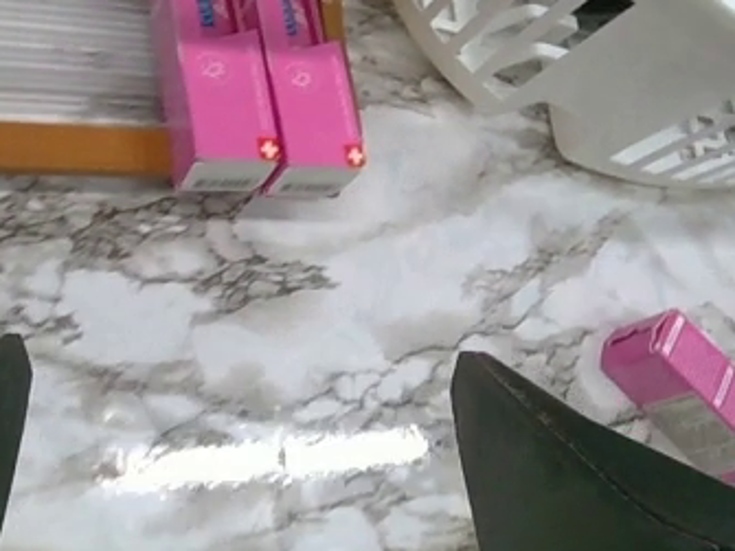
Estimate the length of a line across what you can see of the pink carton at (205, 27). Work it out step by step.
Actual span ≈ 4.3 cm
Endpoints: (154, 35), (252, 21)
Apparent span = √((252 − 154)² + (35 − 21)²) = 99 px
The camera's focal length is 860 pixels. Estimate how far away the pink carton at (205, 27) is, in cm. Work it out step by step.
Depth = focal length × actual span / apparent span = 860 × 4.3 / 99 = 37.4 cm
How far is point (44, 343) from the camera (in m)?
0.346
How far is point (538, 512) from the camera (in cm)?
9.9
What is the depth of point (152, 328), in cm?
36.6
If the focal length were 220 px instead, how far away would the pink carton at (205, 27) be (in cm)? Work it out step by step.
Depth = focal length × actual span / apparent span = 220 × 4.3 / 99 = 9.6 cm
